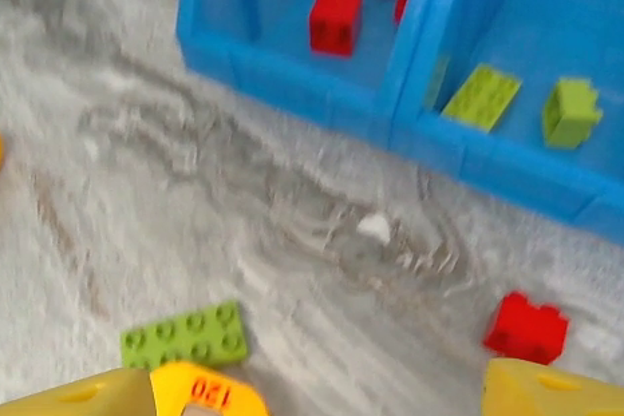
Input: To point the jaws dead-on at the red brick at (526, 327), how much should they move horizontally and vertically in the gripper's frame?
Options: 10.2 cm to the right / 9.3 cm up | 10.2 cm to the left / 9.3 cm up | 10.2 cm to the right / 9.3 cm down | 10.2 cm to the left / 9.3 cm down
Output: 10.2 cm to the right / 9.3 cm down
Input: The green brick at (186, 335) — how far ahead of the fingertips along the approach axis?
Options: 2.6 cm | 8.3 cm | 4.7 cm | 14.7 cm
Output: 14.7 cm
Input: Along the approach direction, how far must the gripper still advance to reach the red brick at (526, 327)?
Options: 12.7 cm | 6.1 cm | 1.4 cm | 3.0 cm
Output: 12.7 cm
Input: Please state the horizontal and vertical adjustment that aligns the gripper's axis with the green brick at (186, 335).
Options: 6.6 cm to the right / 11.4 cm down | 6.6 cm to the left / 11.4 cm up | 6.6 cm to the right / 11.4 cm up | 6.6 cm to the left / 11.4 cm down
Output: 6.6 cm to the left / 11.4 cm down
